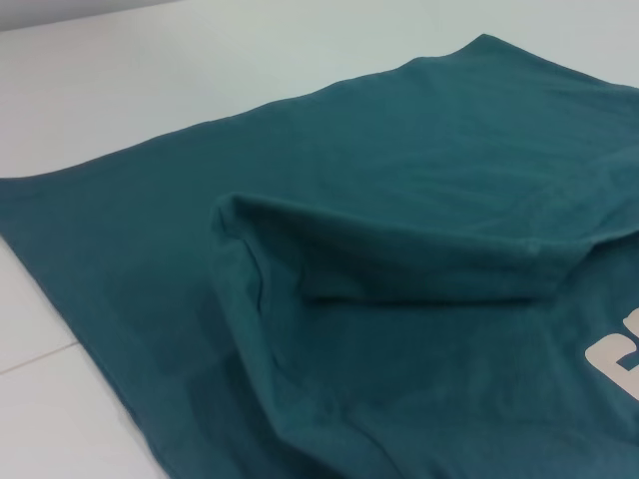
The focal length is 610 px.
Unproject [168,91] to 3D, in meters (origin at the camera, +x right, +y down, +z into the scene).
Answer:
(-0.136, -0.144, 0.576)

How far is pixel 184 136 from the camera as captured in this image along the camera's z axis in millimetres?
499

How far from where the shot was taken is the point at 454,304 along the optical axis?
0.33m

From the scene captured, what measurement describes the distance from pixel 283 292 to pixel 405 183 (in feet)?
0.52

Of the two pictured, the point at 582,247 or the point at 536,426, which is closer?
the point at 536,426

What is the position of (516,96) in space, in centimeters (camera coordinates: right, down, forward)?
(18.4, -13.3, 55.4)

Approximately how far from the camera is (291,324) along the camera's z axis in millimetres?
314

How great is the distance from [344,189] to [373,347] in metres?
0.16

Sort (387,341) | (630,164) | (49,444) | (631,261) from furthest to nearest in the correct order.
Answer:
(630,164) > (631,261) > (387,341) > (49,444)

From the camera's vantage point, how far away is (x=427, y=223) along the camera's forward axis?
0.39m

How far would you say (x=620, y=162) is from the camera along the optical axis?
45.2 centimetres

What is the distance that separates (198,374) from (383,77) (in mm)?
399

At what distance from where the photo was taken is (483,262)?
0.31 metres

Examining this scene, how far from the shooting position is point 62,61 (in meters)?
0.65

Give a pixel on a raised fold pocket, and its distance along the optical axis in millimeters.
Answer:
[399,259], 307 millimeters

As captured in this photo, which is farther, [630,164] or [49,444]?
[630,164]

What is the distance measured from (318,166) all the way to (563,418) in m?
0.25

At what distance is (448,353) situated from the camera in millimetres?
298
